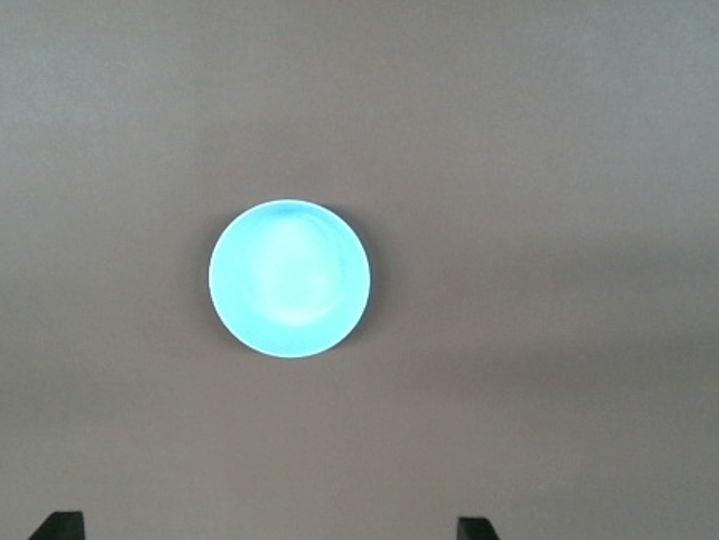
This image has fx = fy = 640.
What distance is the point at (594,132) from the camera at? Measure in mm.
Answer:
499
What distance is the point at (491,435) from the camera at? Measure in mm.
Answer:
546
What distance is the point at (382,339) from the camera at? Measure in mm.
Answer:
527
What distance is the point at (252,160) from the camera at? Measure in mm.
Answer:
494
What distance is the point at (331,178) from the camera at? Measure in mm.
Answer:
500
